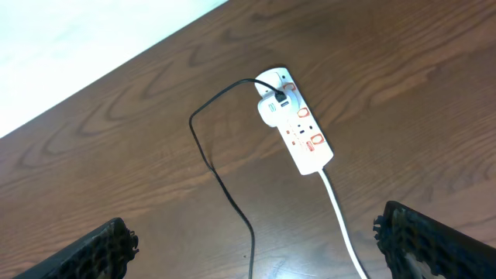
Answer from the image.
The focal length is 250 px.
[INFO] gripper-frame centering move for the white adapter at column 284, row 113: right 0.064 meters, then down 0.068 meters
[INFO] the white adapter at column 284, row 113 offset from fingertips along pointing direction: 0.336 meters
